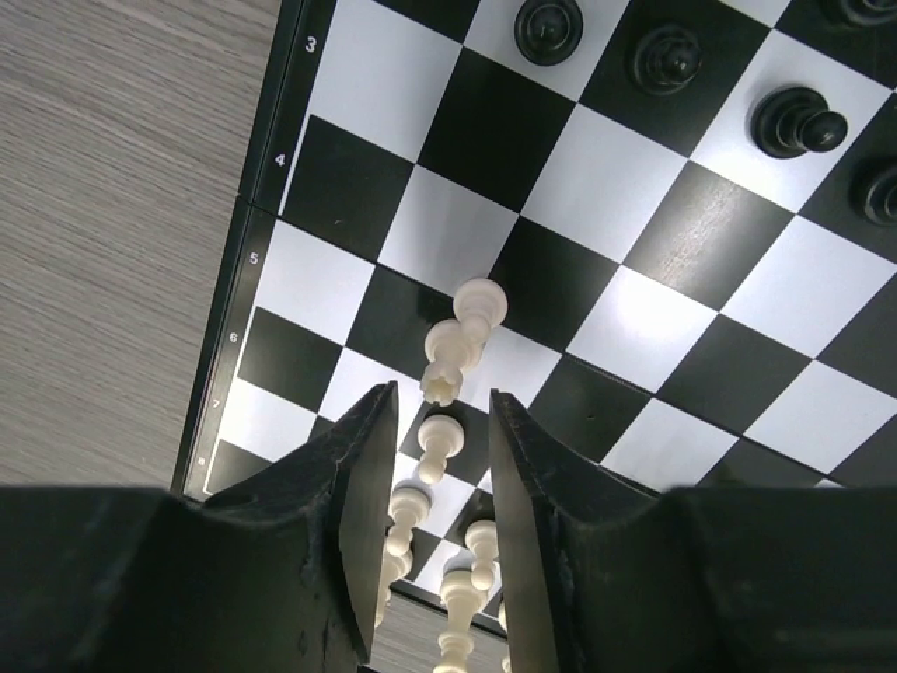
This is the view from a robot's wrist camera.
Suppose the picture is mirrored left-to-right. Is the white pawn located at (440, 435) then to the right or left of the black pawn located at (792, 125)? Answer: right
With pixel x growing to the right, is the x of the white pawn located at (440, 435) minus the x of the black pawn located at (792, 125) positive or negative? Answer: negative
